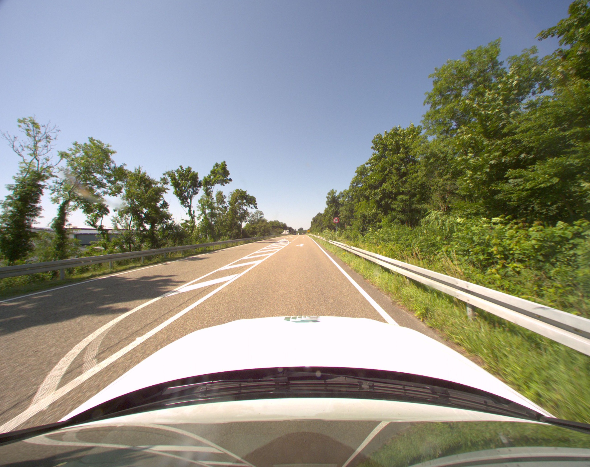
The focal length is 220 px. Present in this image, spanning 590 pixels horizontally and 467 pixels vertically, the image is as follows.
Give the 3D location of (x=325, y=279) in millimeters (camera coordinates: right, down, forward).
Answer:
(856, 1495, 7106)

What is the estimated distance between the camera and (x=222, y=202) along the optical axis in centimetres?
4469

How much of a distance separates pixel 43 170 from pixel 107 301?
1155 cm

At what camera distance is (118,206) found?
17282 millimetres

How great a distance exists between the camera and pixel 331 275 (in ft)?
25.4

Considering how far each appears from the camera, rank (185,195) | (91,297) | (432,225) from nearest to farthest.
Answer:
(91,297) < (432,225) < (185,195)

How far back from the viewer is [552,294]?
157 inches

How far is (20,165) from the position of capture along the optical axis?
33.1 ft

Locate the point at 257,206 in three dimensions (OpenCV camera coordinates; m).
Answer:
(-10.10, -6.08, 53.15)

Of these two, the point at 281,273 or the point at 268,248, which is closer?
the point at 281,273

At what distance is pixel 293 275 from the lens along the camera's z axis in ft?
25.7

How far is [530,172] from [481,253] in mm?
2629

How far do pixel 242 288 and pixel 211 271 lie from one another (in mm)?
3601

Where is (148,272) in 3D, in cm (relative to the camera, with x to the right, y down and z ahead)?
(-626, 166, 915)

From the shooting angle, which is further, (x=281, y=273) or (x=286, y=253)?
(x=286, y=253)

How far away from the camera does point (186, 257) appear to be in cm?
1491

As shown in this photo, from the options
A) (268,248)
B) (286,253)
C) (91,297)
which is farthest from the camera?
(268,248)

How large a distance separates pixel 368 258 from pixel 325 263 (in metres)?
2.98

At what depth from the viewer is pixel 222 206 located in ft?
156

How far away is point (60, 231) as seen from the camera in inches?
475

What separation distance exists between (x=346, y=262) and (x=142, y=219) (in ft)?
57.3

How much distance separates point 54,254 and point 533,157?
857 inches

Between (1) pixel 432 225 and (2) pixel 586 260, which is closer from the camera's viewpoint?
(2) pixel 586 260
